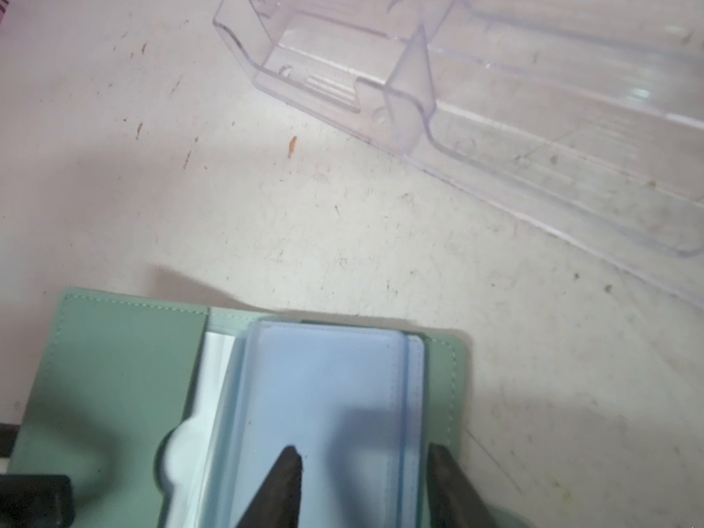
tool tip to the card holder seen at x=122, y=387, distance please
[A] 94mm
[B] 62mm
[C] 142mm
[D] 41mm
A
